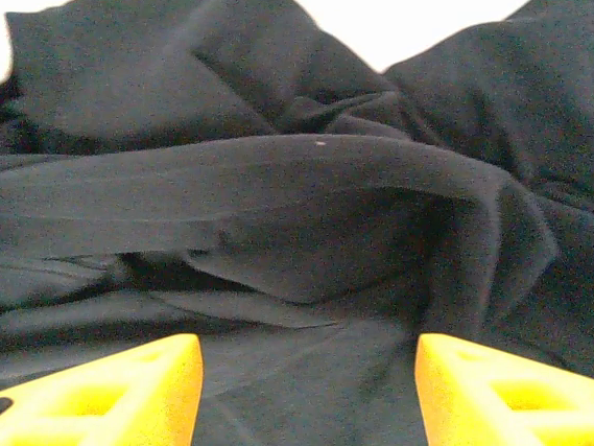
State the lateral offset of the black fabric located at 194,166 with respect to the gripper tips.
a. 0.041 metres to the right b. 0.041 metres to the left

b.

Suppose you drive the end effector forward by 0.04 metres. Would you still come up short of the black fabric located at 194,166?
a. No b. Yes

b.

